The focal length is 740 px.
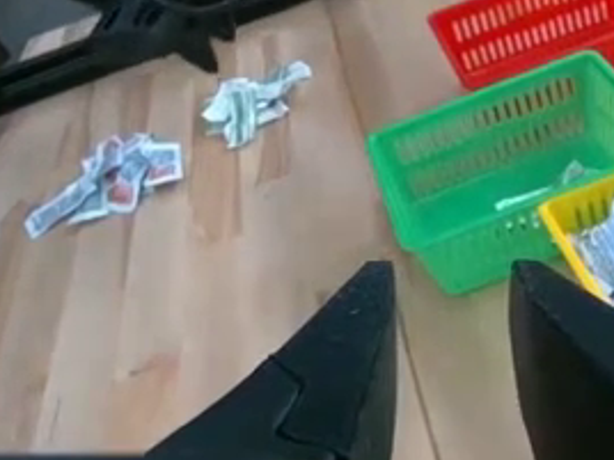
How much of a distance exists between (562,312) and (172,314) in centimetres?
42.0

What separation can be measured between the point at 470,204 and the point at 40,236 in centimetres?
34.8

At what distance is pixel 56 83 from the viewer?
31.78 inches

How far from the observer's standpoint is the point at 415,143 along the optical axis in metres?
0.453

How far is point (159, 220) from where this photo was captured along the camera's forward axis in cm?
57.1

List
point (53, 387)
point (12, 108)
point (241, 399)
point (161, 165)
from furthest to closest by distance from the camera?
point (12, 108) → point (161, 165) → point (53, 387) → point (241, 399)

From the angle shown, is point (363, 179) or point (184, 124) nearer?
point (363, 179)

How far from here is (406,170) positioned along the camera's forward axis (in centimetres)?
46.2

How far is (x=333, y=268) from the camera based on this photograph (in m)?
0.465

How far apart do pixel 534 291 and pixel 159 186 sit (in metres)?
0.530

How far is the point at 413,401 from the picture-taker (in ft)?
1.233

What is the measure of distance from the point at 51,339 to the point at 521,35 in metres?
0.394

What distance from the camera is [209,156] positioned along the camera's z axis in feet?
2.011

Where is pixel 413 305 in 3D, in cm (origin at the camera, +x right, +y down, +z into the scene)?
(6.1, 4.2, 41.8)

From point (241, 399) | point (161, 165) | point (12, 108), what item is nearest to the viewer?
point (241, 399)

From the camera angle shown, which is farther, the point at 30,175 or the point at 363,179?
the point at 30,175

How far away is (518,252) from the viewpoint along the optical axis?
1.262 ft

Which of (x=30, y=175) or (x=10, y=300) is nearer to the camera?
(x=10, y=300)

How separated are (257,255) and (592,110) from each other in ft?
0.771

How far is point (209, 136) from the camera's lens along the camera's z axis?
63.4 cm

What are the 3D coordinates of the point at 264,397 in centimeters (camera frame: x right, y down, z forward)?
(-0.4, 1.5, 6.9)

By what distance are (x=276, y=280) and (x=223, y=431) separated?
0.415 m

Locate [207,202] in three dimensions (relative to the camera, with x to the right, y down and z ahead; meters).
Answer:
(-0.072, -0.022, 0.565)
